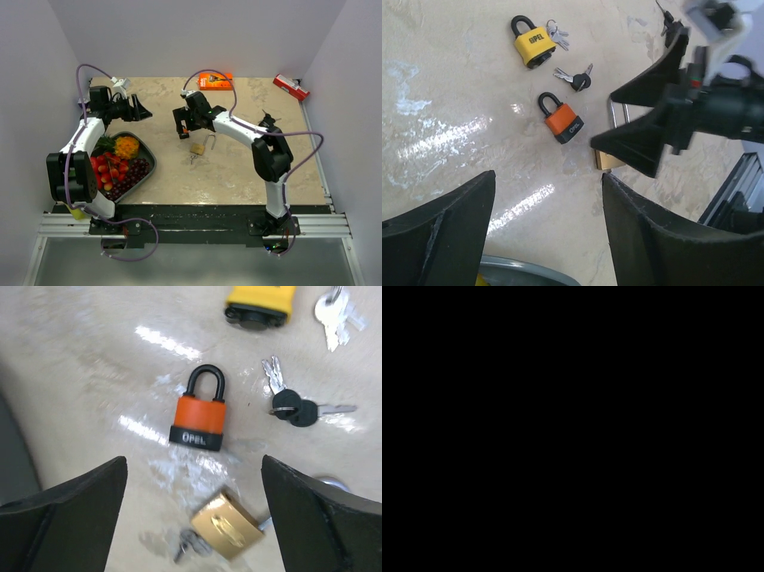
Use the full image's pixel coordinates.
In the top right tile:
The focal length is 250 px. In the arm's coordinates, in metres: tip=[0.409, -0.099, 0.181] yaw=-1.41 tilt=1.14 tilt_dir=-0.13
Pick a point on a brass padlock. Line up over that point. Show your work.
Brass padlock: at (602, 161)
Spot straight below the gripper: (473, 184)
Offset right in the image ≈ 0.189 m
Offset up in the image ≈ 0.038 m
Image right, in the arm's axes = (cos(yaw), sin(yaw)) = (cos(-1.41), sin(-1.41)) = (0.160, -0.987)
Image up, in the arm's axes = (-sin(yaw), cos(yaw)) = (0.987, 0.160)
Move = offset right × image right + offset up × image up = 0.189 × (0.160, -0.987) + 0.038 × (0.987, 0.160) = (0.068, -0.180) m
New position = tip + move = (0.409, -0.099) + (0.068, -0.180) = (0.477, -0.279) m
Distance to move = √(0.068² + (-0.180)²) = 0.192 m
Lined up already (within 0.02 m)? 0.192 ≥ 0.02, so no
